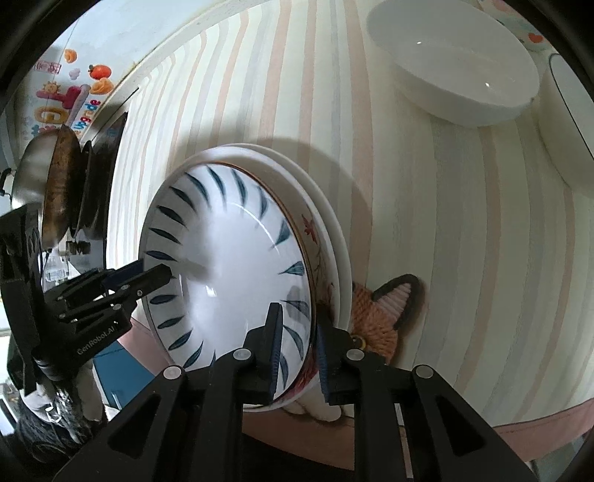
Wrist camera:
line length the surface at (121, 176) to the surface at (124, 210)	7.7 cm
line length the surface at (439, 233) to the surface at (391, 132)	7.6 cm
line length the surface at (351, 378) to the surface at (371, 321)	8.5 cm
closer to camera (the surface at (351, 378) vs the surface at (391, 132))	the surface at (351, 378)
